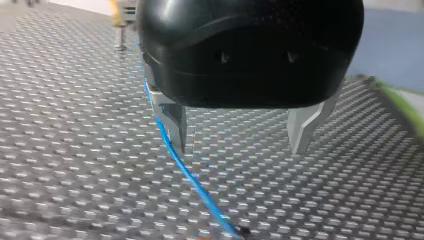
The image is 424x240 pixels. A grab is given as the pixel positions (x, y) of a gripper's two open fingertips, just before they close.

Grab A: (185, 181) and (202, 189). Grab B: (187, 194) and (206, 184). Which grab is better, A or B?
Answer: B

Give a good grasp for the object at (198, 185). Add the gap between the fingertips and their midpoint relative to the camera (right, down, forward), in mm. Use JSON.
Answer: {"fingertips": [[183, 191], [207, 182]], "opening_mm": 31, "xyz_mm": [-20, 63, 317]}

